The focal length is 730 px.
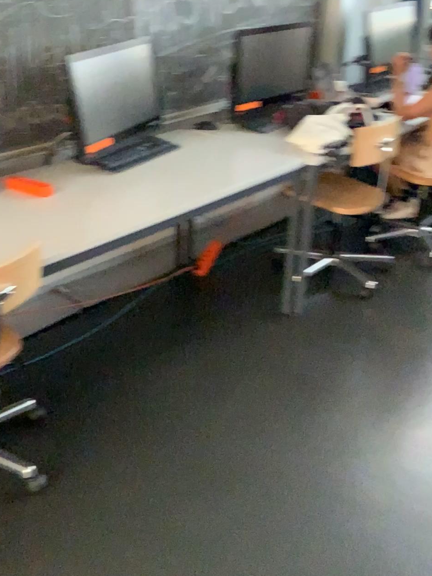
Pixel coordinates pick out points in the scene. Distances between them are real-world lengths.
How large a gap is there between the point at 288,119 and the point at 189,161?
67 cm

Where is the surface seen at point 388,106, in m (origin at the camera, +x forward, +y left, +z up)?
(3.44, -0.81, 0.86)

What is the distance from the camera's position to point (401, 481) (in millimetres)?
2380

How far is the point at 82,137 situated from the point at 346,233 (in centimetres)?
150

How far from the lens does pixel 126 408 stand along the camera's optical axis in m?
2.65

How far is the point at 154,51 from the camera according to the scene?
125 inches

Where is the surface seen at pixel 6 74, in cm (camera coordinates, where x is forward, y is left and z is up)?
(264, 78, 79)

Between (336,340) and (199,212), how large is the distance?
0.95m

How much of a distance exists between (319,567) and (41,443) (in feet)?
3.20

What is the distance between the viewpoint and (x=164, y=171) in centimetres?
280

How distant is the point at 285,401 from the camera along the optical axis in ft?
8.98

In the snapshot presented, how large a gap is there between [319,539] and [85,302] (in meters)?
1.63

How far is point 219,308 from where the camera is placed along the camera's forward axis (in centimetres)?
335

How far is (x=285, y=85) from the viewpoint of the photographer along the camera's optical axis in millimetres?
3521

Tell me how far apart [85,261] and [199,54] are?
165cm

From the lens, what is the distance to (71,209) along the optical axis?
7.90 feet

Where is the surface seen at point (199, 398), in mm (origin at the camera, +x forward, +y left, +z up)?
(2730, 63, -405)

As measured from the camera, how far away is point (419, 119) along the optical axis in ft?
11.4
